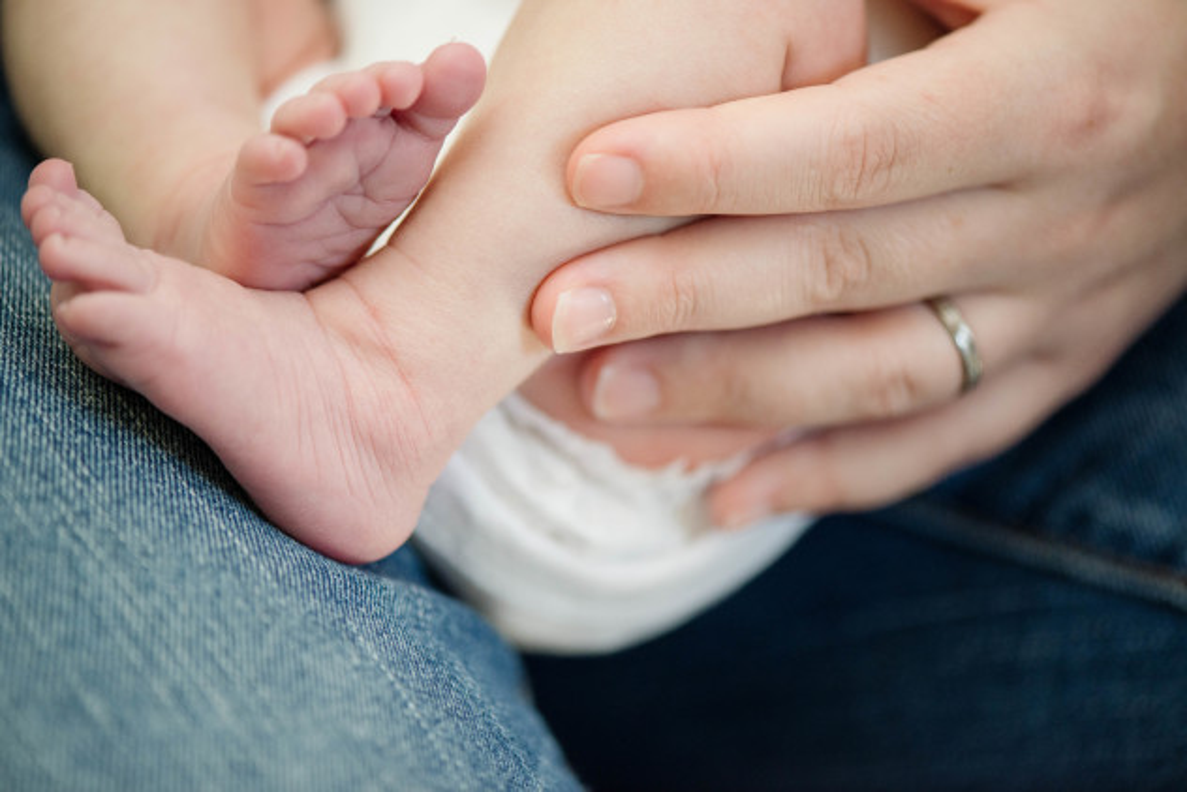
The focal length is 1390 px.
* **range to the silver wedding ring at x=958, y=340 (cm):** 25.0
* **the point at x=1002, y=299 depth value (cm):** 25.3
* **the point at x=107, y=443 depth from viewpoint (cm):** 18.3
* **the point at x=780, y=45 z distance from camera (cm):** 21.9
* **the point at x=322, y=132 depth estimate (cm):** 18.3
